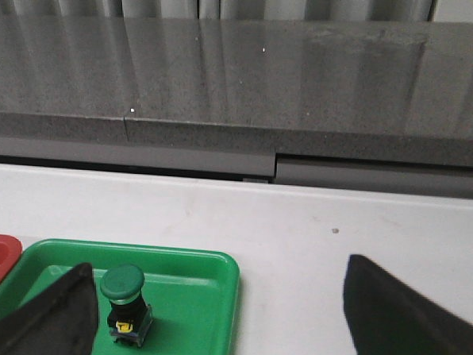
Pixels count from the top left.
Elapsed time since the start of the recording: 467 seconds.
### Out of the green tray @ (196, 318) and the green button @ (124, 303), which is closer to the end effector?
the green button

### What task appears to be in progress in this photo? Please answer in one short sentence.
The gripper appears to be approaching the small object in the tray, possibly to pick it up.

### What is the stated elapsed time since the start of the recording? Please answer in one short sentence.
The stated elapsed time is 467 seconds.

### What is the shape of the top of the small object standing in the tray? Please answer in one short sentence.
The top of the object is round.

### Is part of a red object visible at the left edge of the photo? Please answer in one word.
Yes

